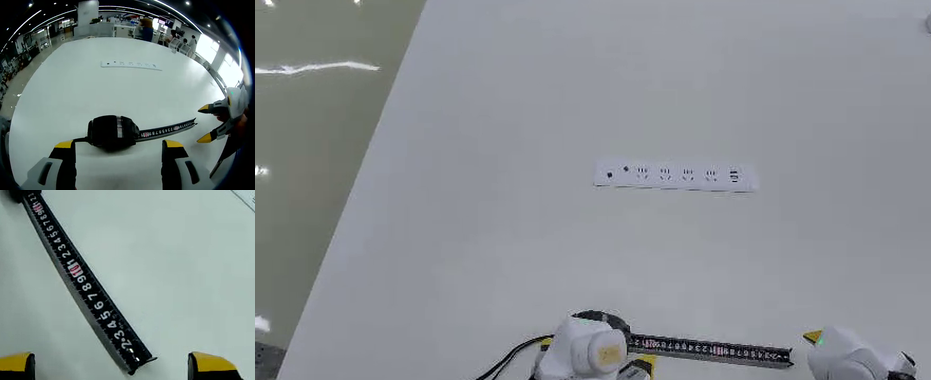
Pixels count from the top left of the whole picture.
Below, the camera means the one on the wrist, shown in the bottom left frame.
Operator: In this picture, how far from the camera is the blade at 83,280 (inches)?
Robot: 6.9
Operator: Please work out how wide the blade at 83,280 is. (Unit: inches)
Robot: 1.1
